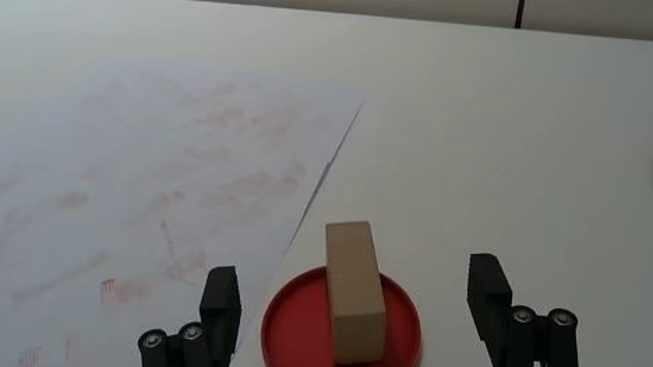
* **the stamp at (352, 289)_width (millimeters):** 20
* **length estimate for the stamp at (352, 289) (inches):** 2
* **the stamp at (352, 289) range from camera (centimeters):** 20
